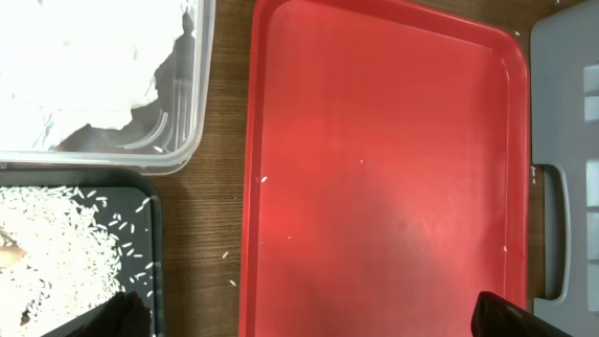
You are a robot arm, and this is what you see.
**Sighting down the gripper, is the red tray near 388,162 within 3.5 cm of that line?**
No.

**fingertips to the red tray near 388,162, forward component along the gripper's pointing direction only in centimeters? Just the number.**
22.3

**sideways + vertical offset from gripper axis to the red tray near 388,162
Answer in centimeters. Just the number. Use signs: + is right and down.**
(7.2, 4.4)

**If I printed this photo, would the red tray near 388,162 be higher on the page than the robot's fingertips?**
Yes.

